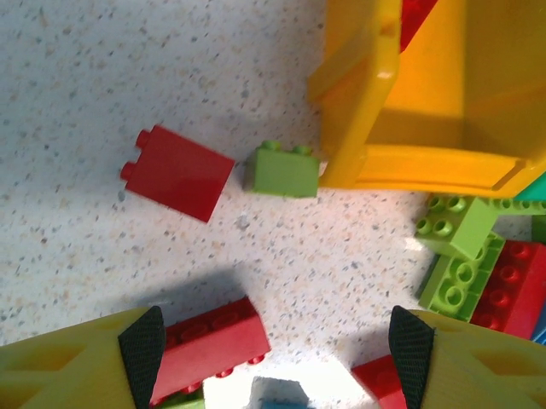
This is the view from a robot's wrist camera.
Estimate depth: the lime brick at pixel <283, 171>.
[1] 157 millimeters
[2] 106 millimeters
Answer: [1] 157 millimeters
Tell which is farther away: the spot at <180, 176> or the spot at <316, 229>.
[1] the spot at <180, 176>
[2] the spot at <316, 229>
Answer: [2] the spot at <316, 229>
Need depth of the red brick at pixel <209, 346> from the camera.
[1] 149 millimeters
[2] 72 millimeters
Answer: [1] 149 millimeters
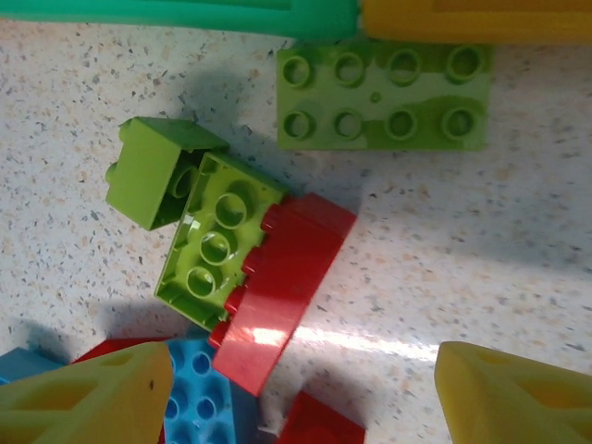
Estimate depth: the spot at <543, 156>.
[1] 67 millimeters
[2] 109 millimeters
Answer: [2] 109 millimeters
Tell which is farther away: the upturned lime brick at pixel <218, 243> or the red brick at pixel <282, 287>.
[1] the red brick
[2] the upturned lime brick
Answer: [2] the upturned lime brick
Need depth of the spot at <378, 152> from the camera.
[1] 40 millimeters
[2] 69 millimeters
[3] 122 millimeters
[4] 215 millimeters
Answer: [3] 122 millimeters
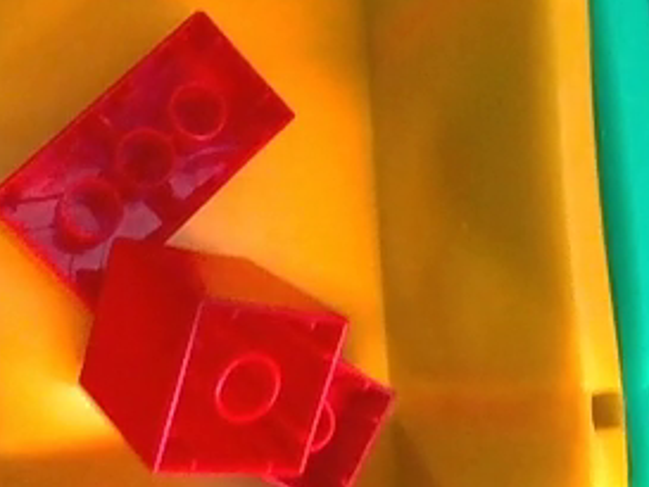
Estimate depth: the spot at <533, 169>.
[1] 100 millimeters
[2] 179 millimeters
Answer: [2] 179 millimeters
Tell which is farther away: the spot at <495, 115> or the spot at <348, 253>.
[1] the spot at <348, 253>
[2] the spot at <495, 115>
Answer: [1] the spot at <348, 253>
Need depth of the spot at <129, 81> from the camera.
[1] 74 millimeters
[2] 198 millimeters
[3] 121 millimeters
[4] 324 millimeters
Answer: [2] 198 millimeters
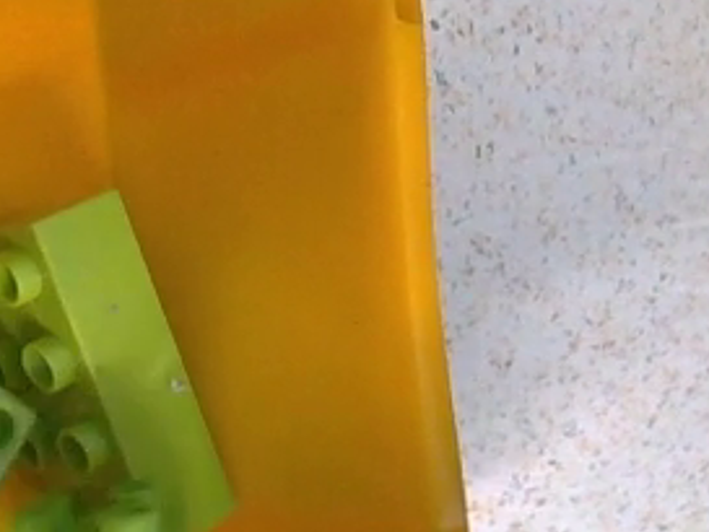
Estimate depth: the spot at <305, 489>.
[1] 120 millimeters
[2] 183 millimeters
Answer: [2] 183 millimeters
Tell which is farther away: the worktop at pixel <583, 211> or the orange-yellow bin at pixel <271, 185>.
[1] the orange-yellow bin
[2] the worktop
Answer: [2] the worktop
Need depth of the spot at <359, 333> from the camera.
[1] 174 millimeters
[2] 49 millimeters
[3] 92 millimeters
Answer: [1] 174 millimeters
